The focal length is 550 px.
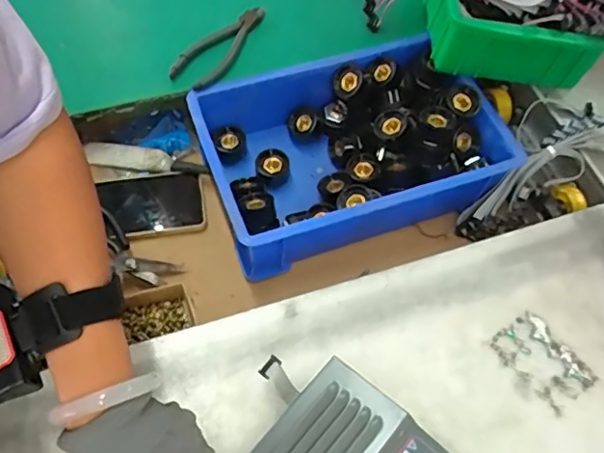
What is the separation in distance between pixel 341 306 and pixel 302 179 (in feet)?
0.618

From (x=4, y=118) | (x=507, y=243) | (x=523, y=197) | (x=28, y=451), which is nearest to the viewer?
(x=4, y=118)

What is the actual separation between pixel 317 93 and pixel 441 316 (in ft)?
0.941

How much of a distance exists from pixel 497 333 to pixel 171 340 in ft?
0.912

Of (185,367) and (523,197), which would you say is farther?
(523,197)

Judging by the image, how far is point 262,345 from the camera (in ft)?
1.485

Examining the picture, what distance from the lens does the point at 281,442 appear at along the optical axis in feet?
1.323

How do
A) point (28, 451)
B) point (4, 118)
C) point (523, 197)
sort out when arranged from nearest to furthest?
1. point (4, 118)
2. point (28, 451)
3. point (523, 197)

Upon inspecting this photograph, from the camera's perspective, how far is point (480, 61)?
58.6cm

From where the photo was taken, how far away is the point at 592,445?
435 millimetres

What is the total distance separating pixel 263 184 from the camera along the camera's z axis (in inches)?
23.02

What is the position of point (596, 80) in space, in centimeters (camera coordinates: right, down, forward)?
(32.7, -16.2, 61.5)

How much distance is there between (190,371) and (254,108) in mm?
298

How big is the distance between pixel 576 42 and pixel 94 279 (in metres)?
0.504

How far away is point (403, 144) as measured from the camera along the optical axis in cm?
57.9

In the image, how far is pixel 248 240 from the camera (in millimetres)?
487

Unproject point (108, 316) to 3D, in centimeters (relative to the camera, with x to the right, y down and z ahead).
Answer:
(-12.0, 5.6, 33.5)

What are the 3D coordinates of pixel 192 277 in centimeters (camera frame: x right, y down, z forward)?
(-11.1, 5.1, 55.2)

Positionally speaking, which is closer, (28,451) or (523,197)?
(28,451)

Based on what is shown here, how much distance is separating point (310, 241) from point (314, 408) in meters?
0.165

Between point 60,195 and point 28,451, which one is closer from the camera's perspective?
point 60,195

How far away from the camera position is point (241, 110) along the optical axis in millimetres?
594

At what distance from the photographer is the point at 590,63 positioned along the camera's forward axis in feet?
1.870
